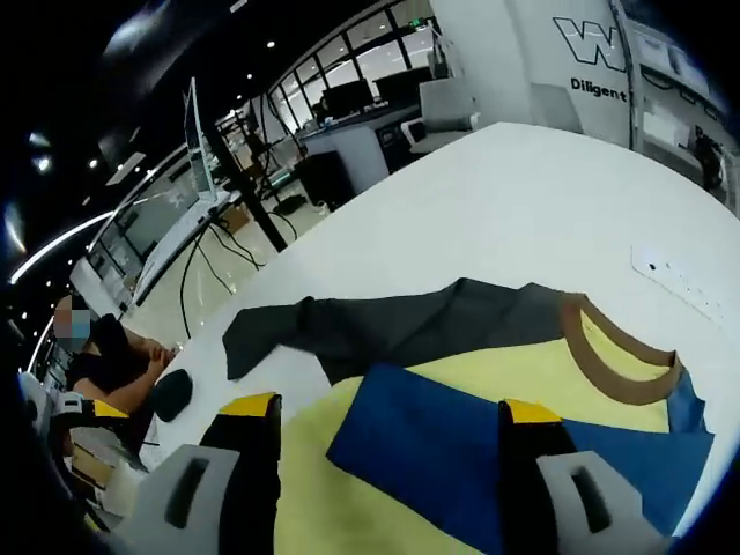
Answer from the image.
the point at (354,473) camera distance	5.3in
the point at (475,454) z distance from camera	4.7in
depth at the point at (348,175)	83.0in
the point at (429,399) z distance from camera	6.1in
distance from camera to the point at (295,328)	9.6in
camera range to the point at (303,202)	104.4in
Euclidean distance the point at (354,473) to the point at (295,328)	6.2in
